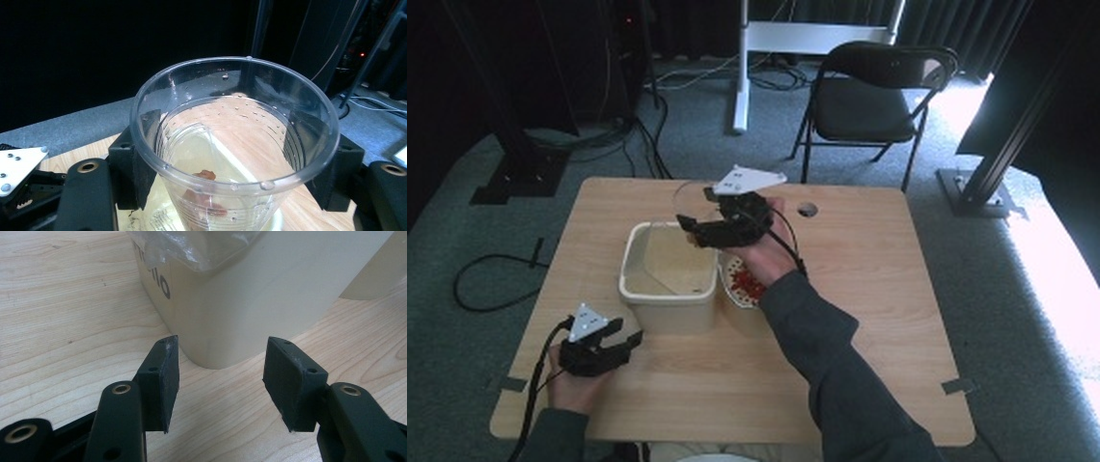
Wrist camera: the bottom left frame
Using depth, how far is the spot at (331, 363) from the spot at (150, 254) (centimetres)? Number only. 15.9
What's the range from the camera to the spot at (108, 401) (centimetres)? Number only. 6.3
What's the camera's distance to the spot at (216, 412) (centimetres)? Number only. 13.7
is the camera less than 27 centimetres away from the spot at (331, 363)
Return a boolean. True
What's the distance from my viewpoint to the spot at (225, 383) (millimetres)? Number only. 149
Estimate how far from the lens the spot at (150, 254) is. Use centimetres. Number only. 8.3
